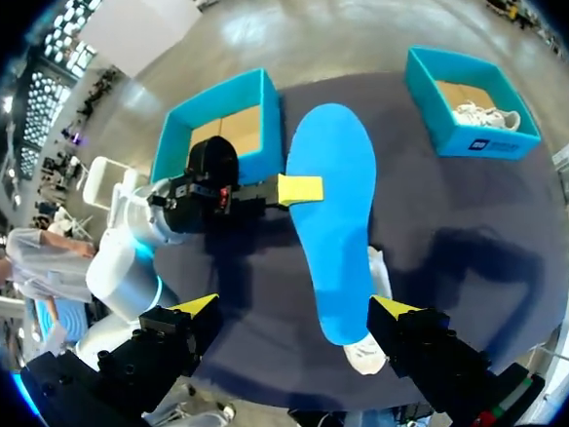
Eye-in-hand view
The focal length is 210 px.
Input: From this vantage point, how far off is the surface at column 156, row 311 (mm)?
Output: 68 millimetres
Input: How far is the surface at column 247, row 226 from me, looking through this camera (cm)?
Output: 52.8 centimetres
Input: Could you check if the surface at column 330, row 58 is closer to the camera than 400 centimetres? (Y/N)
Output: Y
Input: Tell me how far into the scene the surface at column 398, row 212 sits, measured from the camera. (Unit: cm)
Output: 41.6 centimetres
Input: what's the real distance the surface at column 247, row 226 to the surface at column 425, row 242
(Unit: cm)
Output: 43.8 centimetres
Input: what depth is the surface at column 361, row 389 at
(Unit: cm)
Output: 33.9 centimetres
